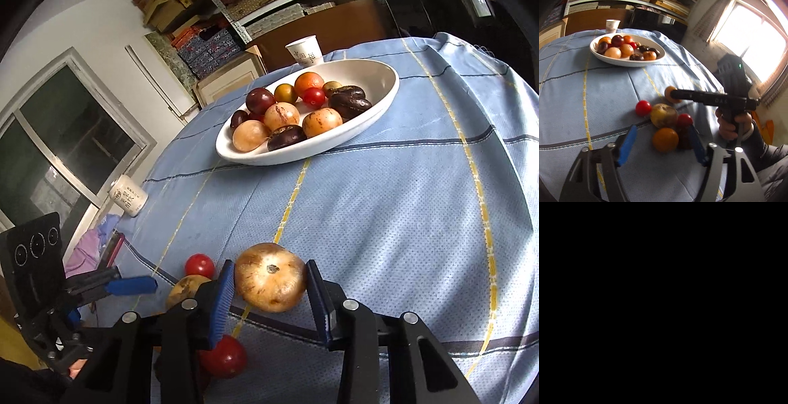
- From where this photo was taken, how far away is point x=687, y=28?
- 1310 millimetres
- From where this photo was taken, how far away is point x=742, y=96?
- 128 millimetres
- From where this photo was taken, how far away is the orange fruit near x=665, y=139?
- 123 millimetres
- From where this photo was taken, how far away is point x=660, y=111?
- 150 millimetres
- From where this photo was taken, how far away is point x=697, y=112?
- 233 millimetres
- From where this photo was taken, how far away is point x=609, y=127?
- 131 millimetres
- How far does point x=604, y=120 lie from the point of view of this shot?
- 134 millimetres
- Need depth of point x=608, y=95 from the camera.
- 163 millimetres
